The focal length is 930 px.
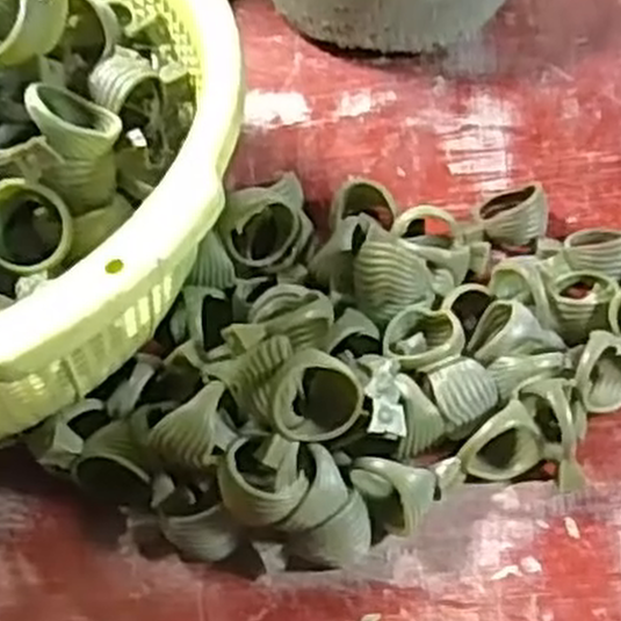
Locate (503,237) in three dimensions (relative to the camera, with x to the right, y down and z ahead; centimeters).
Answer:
(6.4, -2.4, 30.7)

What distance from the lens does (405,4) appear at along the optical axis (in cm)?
34.4

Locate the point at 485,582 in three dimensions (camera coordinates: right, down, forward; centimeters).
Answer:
(4.7, 7.3, 24.1)

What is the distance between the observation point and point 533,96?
357mm

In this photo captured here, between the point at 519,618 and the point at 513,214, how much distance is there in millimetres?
134

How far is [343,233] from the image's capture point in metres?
0.291

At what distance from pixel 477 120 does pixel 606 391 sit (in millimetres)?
127

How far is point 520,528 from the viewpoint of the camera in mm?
249

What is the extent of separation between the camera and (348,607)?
240 mm

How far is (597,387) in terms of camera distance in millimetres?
274

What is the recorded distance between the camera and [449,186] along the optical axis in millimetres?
332

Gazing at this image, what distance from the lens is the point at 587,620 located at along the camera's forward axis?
0.231 metres

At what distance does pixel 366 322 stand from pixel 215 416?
0.059 metres

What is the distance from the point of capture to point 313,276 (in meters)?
0.293

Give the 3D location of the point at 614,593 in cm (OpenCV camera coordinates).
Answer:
(8.1, 7.6, 23.5)

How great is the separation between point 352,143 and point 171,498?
159 millimetres

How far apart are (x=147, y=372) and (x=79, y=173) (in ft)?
0.183
